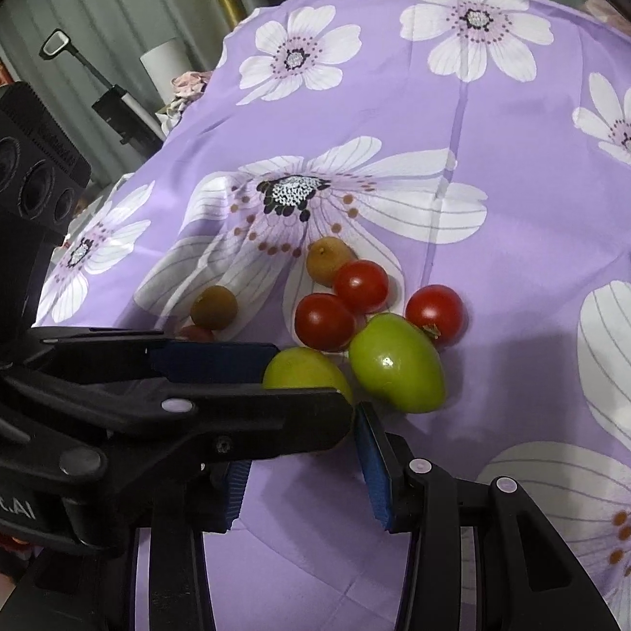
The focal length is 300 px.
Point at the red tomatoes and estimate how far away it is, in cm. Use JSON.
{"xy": [360, 285], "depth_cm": 13.9}
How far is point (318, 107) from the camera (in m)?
0.32
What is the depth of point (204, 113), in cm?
44.9
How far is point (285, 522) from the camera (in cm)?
11.1
